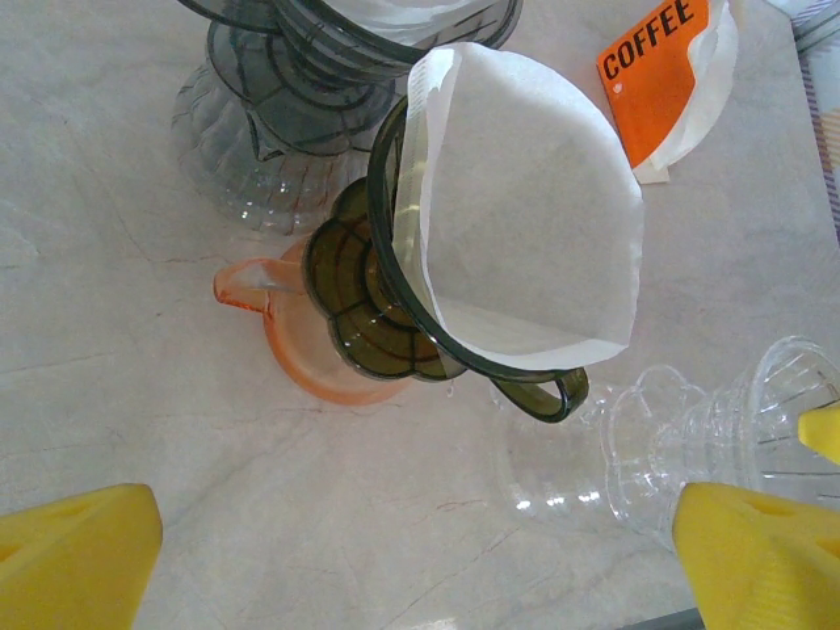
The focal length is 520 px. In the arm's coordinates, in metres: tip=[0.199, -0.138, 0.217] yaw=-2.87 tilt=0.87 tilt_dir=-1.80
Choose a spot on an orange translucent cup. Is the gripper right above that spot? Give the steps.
Orange translucent cup: pixel (295, 356)
Going straight down, the gripper lands at: (220, 483)
Gap right in the image: about 0.032 m
Gap up in the image: about 0.067 m
Image right, in the arm's axes = (cos(yaw), sin(yaw)) = (cos(-2.87), sin(-2.87)) = (-0.963, -0.268)
Image up, in the arm's axes = (-sin(yaw), cos(yaw)) = (0.268, -0.963)
Move = gap right * image right + gap up * image up = 0.032 * (-0.963, -0.268) + 0.067 * (0.268, -0.963) = (-0.013, -0.073) m
Target = tip + move = (0.199, -0.138) + (-0.013, -0.073) = (0.186, -0.211) m
Distance to move = sqrt((-0.013)^2 + (-0.073)^2) = 0.074 m
Lined up (within 0.02 m)? 0.074 >= 0.02, so no
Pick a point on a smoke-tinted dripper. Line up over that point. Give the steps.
Smoke-tinted dripper: pixel (297, 95)
Going straight down, the gripper lands at: (220, 483)
Gap right in the image: about -0.002 m
Gap up in the image: about 0.157 m
Image right, in the arm's axes = (cos(yaw), sin(yaw)) = (cos(-2.87), sin(-2.87)) = (-0.963, -0.268)
Image up, in the arm's axes = (-sin(yaw), cos(yaw)) = (0.268, -0.963)
Move = gap right * image right + gap up * image up = -0.002 * (-0.963, -0.268) + 0.157 * (0.268, -0.963) = (0.044, -0.151) m
Target = tip + move = (0.199, -0.138) + (0.044, -0.151) = (0.243, -0.289) m
Distance to move = sqrt(0.044^2 + (-0.151)^2) = 0.157 m
Lined up already (within 0.02 m)? 0.157 >= 0.02, so no
